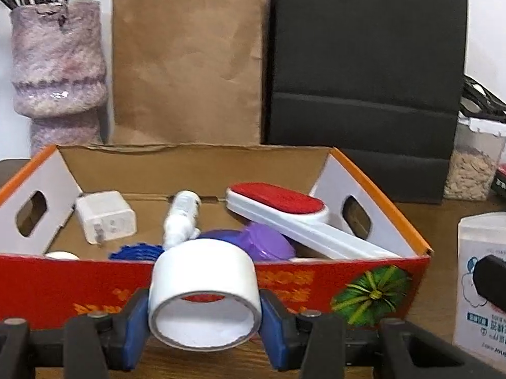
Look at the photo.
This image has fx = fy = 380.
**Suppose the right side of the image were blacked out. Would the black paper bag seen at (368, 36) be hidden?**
yes

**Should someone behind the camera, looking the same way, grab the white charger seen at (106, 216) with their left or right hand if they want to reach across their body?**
right

